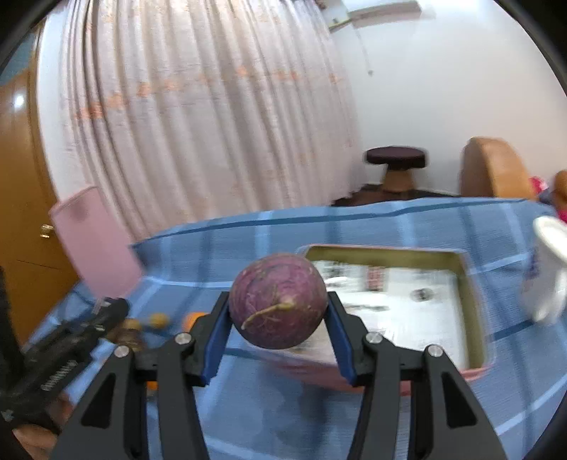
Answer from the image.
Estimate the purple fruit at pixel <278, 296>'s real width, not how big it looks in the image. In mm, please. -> about 48 millimeters
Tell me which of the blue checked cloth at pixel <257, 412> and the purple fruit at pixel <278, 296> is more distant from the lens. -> the blue checked cloth
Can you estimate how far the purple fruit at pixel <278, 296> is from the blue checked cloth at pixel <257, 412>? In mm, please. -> about 136 millimeters
